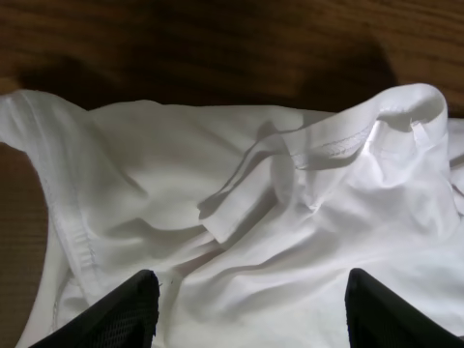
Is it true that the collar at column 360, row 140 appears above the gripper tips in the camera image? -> yes
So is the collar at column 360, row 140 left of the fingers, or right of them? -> right
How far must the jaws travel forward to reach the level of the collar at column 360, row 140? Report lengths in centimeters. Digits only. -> 9.9
